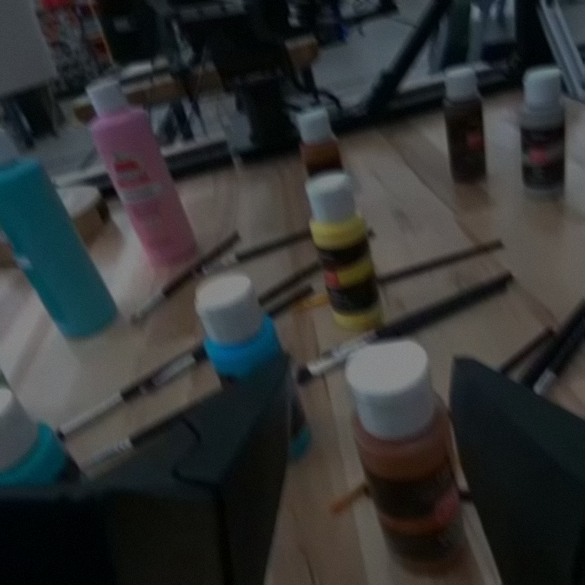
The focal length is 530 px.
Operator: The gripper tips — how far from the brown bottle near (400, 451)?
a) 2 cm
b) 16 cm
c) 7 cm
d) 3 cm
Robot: c)
